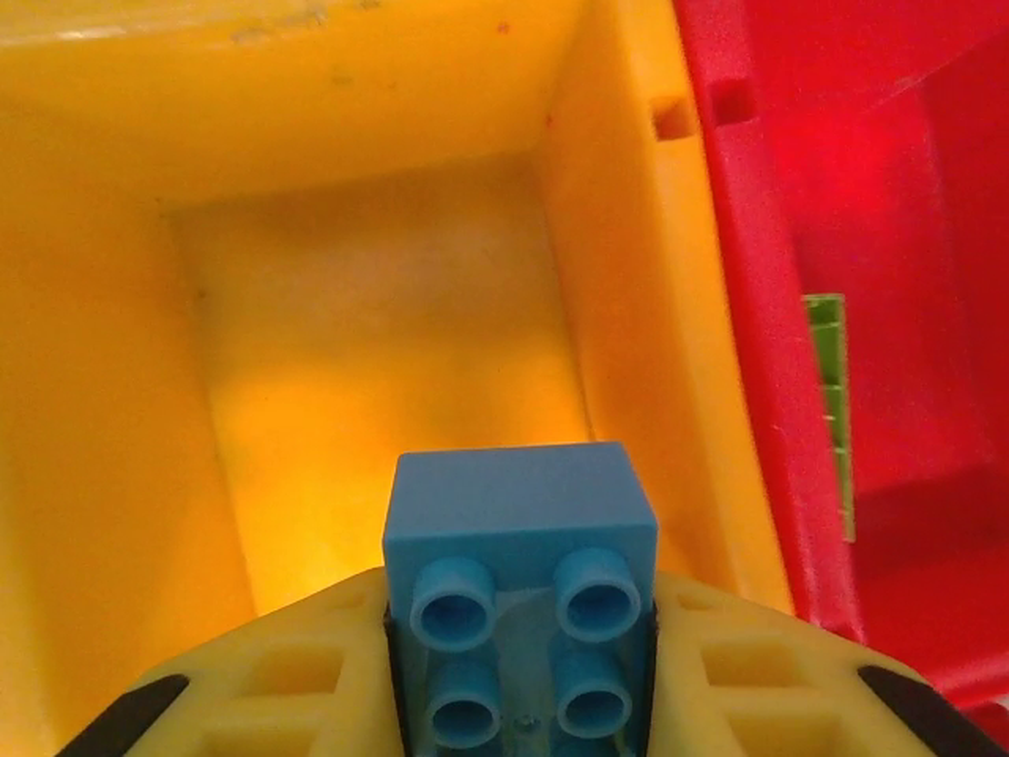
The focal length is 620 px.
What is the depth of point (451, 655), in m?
0.070
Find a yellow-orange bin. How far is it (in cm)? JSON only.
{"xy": [317, 240], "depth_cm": 16.0}
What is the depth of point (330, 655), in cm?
6.9
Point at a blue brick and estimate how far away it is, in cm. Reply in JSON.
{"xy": [521, 551], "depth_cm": 6.7}
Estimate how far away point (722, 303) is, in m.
0.096
